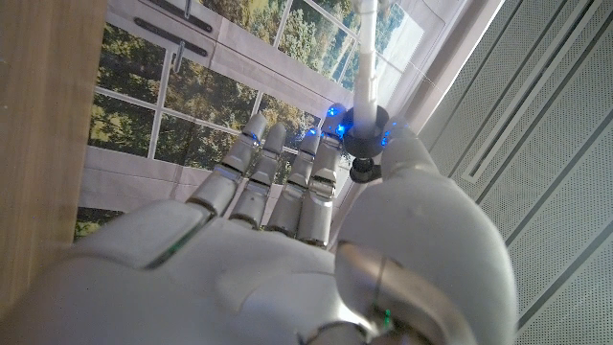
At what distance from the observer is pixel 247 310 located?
5.5 cm

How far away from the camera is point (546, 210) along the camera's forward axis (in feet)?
3.100

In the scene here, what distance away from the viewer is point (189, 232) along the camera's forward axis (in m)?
0.068

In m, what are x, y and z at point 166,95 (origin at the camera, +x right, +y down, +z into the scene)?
(-0.315, -0.171, 0.468)

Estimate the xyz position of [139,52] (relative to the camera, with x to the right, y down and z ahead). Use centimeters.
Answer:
(-33.5, -23.1, 42.0)

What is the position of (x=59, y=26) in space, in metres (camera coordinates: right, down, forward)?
(-0.315, -0.178, 0.270)

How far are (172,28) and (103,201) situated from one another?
405 millimetres

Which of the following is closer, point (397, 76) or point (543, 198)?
point (397, 76)

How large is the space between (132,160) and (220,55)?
30.4 cm

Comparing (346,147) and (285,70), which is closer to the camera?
(346,147)

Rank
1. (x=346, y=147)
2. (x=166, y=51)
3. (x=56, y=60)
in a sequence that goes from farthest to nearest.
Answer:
(x=166, y=51)
(x=56, y=60)
(x=346, y=147)

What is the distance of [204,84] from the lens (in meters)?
0.487

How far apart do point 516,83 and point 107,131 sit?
167.7cm

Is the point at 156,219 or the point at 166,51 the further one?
the point at 166,51

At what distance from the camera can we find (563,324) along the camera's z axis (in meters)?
0.857

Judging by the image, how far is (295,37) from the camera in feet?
1.690

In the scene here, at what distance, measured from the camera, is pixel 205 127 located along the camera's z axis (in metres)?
0.528

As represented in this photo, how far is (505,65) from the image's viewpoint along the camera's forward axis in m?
1.166

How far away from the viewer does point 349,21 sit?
544 mm

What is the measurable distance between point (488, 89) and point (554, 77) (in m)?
0.243

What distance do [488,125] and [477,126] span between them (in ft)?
0.166

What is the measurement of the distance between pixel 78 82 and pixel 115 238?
46.5 centimetres

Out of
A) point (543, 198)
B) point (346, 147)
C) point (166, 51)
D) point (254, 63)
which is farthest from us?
point (543, 198)
